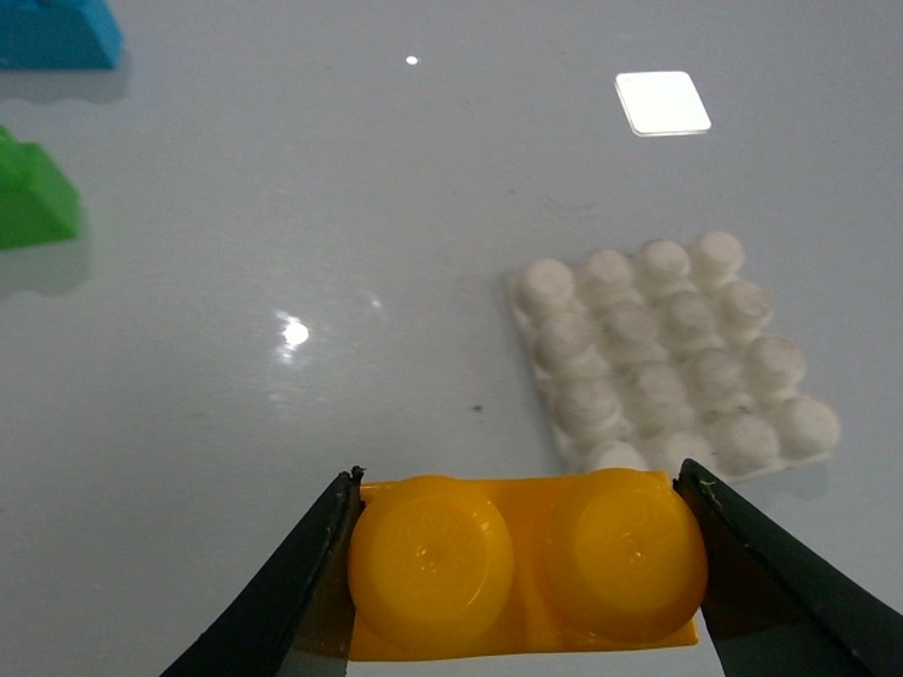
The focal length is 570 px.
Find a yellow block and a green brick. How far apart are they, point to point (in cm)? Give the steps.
Yellow block: at (525, 566), depth ≈ 9.2 cm
Green brick: at (31, 198), depth ≈ 26.0 cm
Difference across the image ≈ 23.3 cm
Depth difference = 26.0 − 9.2 = 16.8 cm
Distance = √(difference across the image² + depth difference²) = √(23.3² + 16.8²) = 28.7 cm
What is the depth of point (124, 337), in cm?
28.0
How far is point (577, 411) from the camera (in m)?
0.255
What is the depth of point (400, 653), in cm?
8.7
